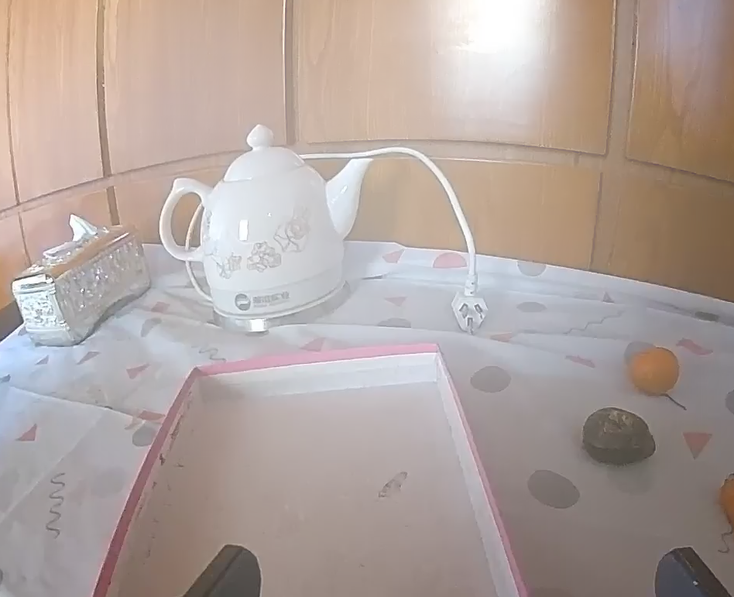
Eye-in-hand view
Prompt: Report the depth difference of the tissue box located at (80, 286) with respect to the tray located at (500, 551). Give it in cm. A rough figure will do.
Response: 34

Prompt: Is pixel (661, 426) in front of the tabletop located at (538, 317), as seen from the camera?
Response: yes

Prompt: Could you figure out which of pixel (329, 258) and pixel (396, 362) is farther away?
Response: pixel (329, 258)

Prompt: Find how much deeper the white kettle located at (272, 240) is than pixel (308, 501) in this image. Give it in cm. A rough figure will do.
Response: 19

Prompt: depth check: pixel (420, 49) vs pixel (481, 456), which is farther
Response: pixel (420, 49)

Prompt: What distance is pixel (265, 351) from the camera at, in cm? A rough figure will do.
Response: 40

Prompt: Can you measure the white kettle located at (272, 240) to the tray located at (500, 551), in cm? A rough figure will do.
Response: 34

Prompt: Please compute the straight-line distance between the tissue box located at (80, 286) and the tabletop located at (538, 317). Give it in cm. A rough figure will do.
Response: 52

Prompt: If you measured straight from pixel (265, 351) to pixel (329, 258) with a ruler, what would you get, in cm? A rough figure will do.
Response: 12

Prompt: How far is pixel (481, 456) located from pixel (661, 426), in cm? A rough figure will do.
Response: 14

